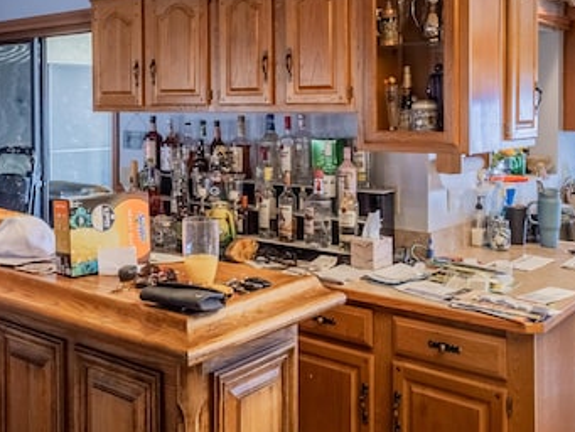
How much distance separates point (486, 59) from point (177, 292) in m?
1.74

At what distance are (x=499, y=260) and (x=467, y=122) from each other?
2.52 feet

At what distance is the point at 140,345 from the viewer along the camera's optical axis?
157cm

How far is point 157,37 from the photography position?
3.52 meters

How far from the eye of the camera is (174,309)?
5.38ft

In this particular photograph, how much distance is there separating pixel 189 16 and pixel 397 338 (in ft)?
5.74

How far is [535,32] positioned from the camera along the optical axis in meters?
3.20

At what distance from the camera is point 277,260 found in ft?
10.4

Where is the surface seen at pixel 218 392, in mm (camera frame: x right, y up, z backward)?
(-160, -402, -1702)

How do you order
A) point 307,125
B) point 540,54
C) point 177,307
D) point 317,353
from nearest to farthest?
point 177,307, point 317,353, point 307,125, point 540,54

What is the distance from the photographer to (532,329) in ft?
7.60

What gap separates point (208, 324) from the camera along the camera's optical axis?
1623 mm

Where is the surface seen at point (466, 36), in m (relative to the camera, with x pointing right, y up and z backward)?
(0.64, 0.65, -2.73)

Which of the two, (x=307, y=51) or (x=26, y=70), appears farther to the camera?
(x=26, y=70)

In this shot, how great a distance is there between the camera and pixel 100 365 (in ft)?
5.91

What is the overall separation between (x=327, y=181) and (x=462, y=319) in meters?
0.91

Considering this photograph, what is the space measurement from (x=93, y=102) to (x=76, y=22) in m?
0.71

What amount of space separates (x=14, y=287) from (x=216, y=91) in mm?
1650

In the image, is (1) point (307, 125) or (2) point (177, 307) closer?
(2) point (177, 307)

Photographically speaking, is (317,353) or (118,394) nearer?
(118,394)

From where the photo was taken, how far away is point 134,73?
3627mm

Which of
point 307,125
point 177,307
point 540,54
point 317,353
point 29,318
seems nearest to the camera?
point 177,307

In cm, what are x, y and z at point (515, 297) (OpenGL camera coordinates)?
(77, -28, -262)
